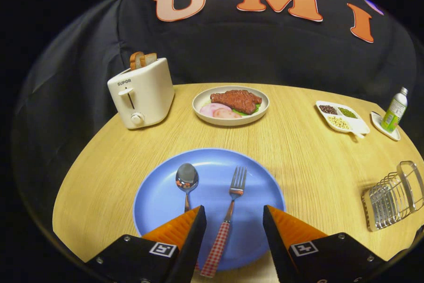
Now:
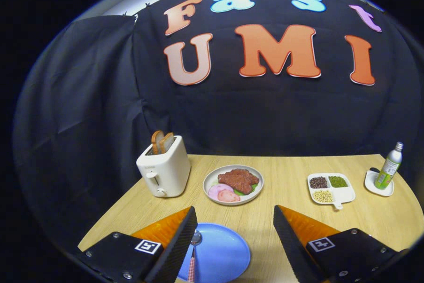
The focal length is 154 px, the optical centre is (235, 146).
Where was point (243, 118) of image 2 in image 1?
[236, 48]
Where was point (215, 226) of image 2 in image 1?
[215, 151]
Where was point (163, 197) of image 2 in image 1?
[140, 127]
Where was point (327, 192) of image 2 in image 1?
[340, 120]
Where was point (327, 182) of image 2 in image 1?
[337, 111]
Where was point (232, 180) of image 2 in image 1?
[229, 99]
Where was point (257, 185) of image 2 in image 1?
[260, 105]
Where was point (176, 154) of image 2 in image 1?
[159, 72]
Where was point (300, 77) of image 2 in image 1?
[302, 18]
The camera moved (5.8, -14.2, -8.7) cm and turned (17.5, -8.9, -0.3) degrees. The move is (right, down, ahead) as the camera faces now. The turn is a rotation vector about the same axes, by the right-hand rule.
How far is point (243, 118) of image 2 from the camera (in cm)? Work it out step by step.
Same point in image 1: (236, 48)
Lens distortion: too large to triangulate
Depth by eye ≈ 71.1 cm
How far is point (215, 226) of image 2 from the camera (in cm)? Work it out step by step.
Same point in image 1: (215, 151)
Lens distortion: too large to triangulate
Depth by eye ≈ 32.8 cm
